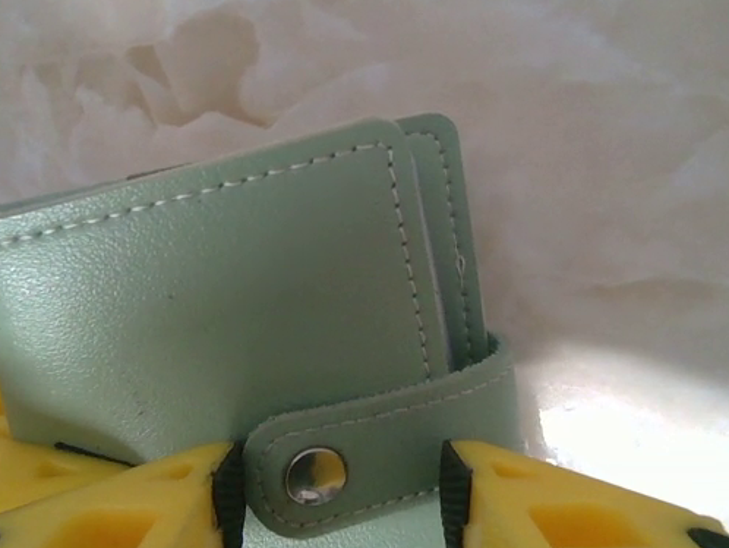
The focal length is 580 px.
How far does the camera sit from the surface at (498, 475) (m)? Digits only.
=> 0.079
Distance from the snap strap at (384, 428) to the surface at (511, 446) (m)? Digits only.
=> 0.025
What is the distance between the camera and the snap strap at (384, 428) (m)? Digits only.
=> 0.092
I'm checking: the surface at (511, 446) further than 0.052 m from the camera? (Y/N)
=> Y
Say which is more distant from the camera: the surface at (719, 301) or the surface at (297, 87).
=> surface at (297, 87)
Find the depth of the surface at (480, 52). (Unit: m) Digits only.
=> 0.112
